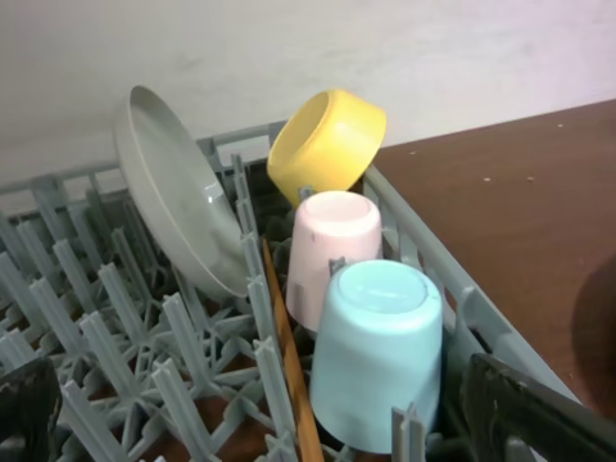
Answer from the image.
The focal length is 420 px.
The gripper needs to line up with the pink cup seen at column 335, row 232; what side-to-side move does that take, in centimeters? 4.6 cm right
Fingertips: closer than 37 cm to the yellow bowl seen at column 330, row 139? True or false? true
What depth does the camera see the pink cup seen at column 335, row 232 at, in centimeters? 26.6 cm
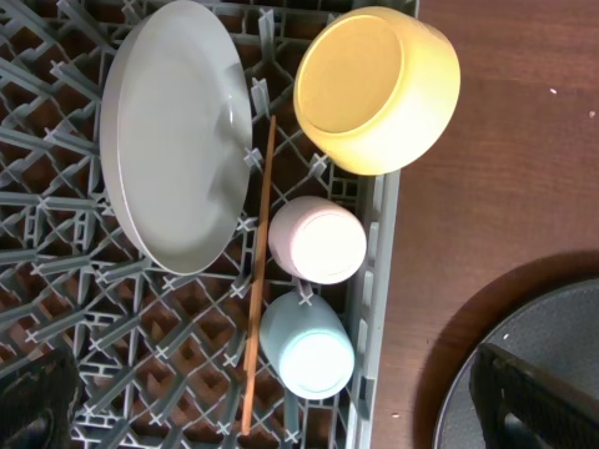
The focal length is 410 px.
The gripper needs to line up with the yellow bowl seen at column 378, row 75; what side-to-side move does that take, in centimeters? 6.4 cm right
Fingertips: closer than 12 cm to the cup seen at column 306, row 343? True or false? false
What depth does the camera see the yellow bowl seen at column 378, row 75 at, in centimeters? 25.6 cm
